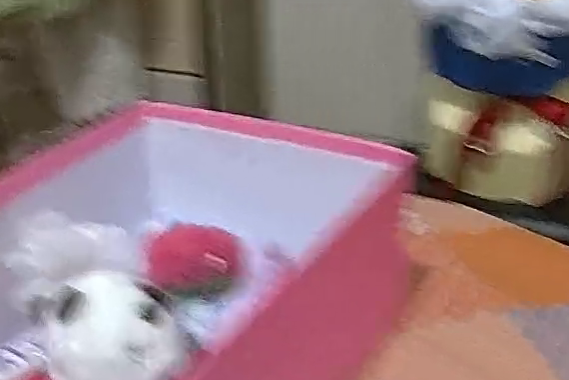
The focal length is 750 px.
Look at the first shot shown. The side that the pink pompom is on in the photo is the left.
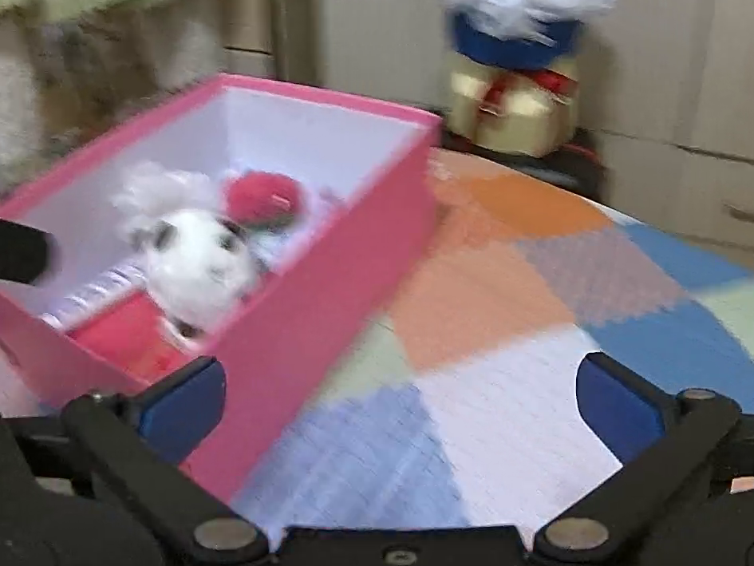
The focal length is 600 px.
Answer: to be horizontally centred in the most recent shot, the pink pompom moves right.
